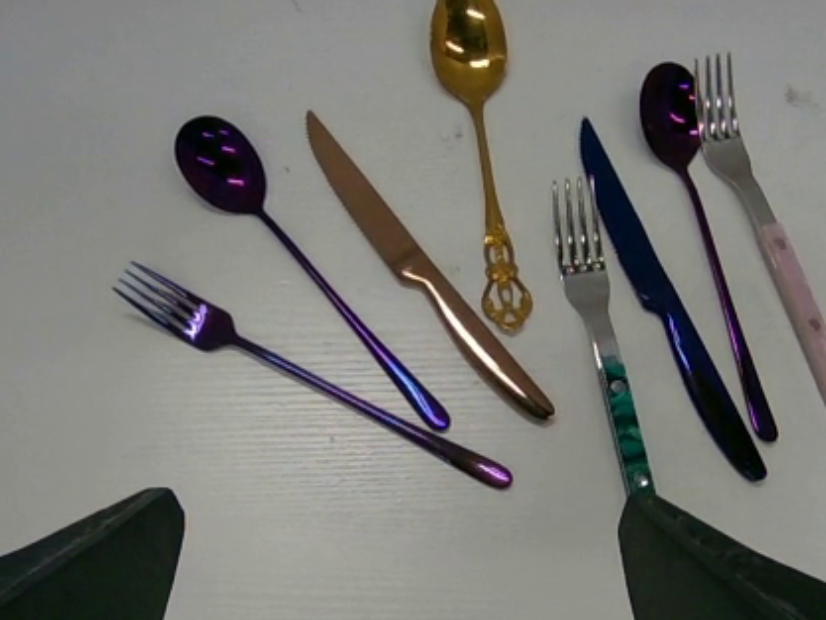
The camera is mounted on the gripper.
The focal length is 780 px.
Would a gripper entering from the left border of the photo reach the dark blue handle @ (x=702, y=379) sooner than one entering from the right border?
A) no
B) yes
A) no
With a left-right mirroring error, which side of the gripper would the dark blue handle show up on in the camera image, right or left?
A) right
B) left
B) left
